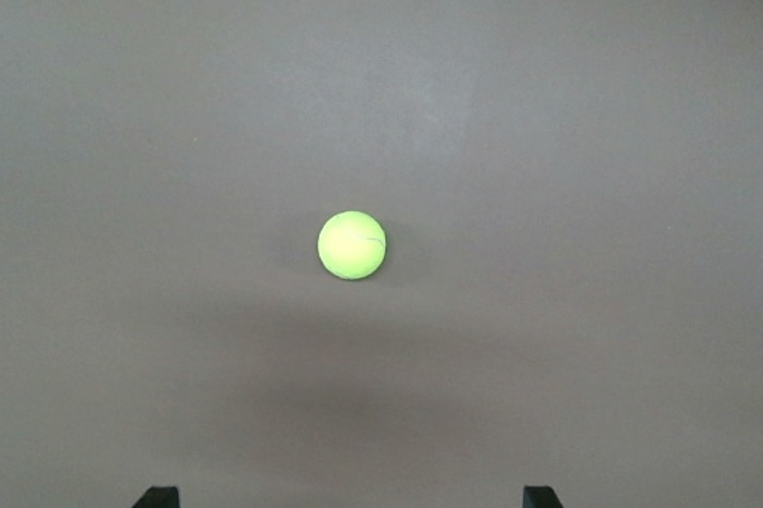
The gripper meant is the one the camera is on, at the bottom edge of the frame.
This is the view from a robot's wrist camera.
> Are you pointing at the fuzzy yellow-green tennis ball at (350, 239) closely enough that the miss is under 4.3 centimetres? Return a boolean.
false
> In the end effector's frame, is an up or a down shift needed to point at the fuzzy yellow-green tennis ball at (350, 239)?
up
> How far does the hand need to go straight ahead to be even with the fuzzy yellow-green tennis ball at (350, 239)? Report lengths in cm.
38.8 centimetres
